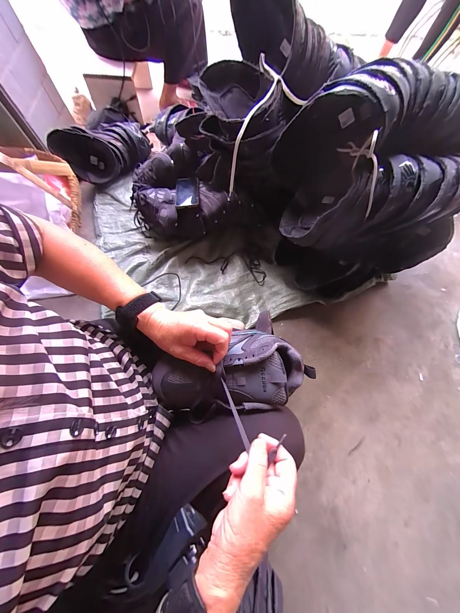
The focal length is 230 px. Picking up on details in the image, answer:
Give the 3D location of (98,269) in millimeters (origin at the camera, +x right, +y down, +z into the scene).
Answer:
(-184, -52, 319)

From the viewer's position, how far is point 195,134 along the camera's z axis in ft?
2.41

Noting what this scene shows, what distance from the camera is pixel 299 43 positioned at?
0.52 metres

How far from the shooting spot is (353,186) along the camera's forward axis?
498 millimetres

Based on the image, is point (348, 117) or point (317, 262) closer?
point (348, 117)

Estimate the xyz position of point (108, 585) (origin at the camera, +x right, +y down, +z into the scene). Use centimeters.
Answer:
(-24.1, 55.2, 45.1)

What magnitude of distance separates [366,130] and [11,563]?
0.81m

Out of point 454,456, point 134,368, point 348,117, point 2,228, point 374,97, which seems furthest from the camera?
point 454,456

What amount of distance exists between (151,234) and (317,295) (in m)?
0.68

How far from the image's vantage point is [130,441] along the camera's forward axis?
26.9 cm

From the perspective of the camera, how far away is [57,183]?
2.596 ft

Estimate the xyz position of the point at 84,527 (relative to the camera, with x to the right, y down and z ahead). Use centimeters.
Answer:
(-12.7, 19.3, 19.9)

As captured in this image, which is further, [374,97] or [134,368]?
[374,97]

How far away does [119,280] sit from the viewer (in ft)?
1.10

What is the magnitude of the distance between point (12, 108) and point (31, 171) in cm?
35.2

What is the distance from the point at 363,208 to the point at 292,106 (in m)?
0.32

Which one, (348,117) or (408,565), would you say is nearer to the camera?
(348,117)

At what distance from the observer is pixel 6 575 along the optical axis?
0.15m

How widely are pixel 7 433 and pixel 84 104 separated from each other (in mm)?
1502

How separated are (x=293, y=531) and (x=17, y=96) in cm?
161.4

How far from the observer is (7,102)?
732mm

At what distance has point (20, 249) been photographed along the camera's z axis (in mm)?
259

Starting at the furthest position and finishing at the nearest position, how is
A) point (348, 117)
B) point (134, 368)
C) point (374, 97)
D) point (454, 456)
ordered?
point (454, 456)
point (348, 117)
point (374, 97)
point (134, 368)
